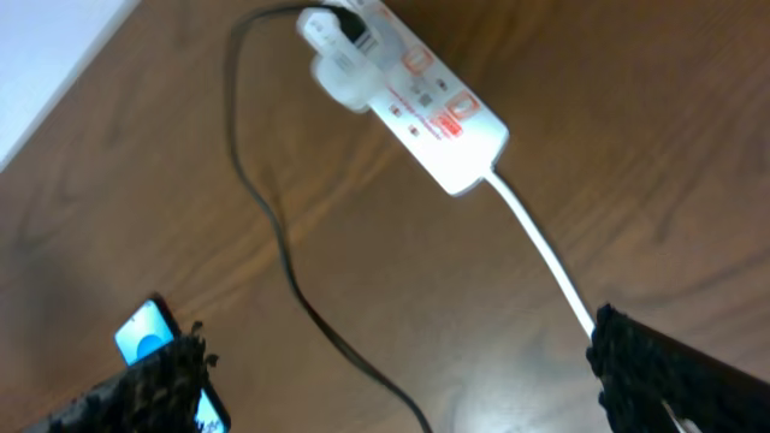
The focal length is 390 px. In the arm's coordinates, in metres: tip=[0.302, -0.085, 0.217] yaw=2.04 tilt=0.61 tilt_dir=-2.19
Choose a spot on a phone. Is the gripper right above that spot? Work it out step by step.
Phone: at (148, 331)
Spot straight below the gripper: (470, 288)
Gap right in the picture ≈ -0.324 m
Gap up in the picture ≈ -0.053 m
Picture right, in the arm's axes = (cos(yaw), sin(yaw)) = (cos(2.04), sin(2.04)) = (-0.452, 0.892)
Picture up, in the arm's axes = (-sin(yaw), cos(yaw)) = (-0.892, -0.452)
Move = gap right × picture right + gap up × picture up = -0.324 × (-0.452, 0.892) + (-0.053) × (-0.892, -0.452) = (0.194, -0.265) m
Goal = tip + move = (0.302, -0.085) + (0.194, -0.265) = (0.496, -0.350) m
Distance to move = √(0.194² + (-0.265)²) = 0.328 m
Lined up (within 0.02 m)? 0.328 ≥ 0.02, so no
